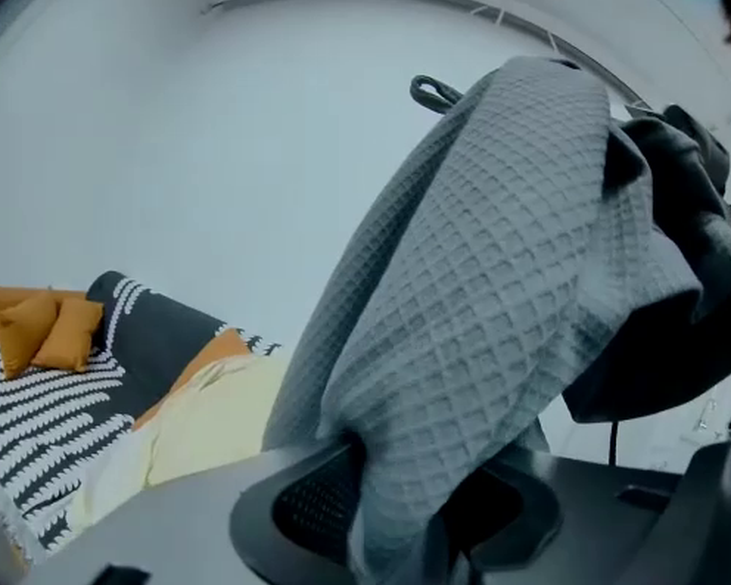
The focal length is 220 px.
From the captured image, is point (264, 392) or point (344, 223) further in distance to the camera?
point (344, 223)

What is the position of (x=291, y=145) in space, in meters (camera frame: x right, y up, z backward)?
(-0.269, 0.526, -0.729)

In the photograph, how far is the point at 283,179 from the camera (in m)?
0.709

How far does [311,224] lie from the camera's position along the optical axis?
67.4cm

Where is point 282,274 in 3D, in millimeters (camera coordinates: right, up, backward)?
(-248, 56, -660)

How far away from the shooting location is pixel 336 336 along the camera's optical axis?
107 mm

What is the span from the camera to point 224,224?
2.319 ft

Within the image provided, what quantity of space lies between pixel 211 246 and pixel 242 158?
0.346m

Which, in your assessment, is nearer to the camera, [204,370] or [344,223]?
[204,370]

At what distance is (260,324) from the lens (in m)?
0.647

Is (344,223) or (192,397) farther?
(344,223)

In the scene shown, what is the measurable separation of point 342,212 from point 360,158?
206mm

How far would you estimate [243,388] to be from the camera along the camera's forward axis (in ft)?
1.215

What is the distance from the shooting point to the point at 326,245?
65.9cm

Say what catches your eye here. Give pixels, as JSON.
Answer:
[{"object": "garment", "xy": [504, 289]}]

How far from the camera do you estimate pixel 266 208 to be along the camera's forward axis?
27.51 inches

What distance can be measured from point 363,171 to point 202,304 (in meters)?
0.673

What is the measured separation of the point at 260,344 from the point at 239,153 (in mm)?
707
